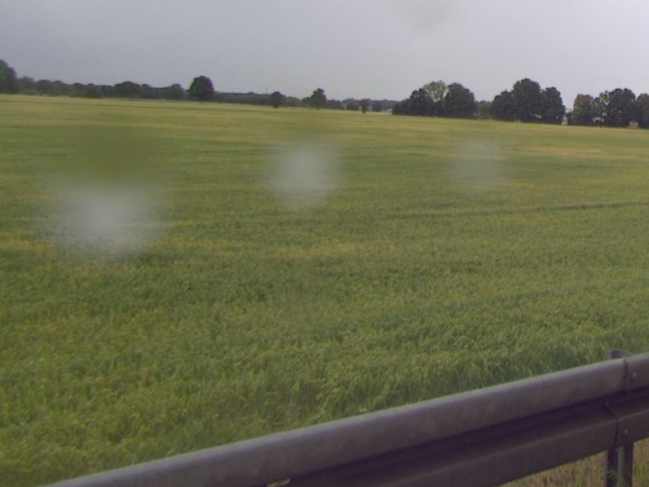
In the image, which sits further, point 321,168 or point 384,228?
point 321,168

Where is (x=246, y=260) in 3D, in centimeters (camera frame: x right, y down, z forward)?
(-123, 26, 1540)

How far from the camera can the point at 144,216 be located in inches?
850

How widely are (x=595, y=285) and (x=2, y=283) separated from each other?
8.41 m

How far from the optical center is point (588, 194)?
3127cm

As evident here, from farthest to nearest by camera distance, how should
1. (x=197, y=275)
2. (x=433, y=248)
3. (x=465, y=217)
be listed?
(x=465, y=217) > (x=433, y=248) > (x=197, y=275)

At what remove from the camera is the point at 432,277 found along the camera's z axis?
1429 centimetres

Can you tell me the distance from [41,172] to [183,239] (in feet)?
54.5

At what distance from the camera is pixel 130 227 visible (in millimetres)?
19553

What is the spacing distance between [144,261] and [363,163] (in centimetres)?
2992

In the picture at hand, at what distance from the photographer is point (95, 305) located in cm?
1202

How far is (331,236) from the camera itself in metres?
19.0

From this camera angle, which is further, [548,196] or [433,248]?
[548,196]

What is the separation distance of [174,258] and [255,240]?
2968mm

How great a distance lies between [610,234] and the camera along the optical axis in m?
20.2

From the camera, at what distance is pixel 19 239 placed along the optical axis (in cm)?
1751

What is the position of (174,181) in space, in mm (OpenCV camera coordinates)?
(-4966, -2101, 31796)

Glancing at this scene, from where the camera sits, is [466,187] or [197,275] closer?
[197,275]

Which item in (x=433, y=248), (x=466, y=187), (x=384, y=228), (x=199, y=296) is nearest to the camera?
(x=199, y=296)

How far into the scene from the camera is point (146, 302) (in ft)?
40.2

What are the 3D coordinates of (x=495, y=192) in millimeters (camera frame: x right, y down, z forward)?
(5916, -1648, 30287)

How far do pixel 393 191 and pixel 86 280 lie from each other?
56.8 feet

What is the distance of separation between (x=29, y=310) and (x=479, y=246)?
8874 millimetres
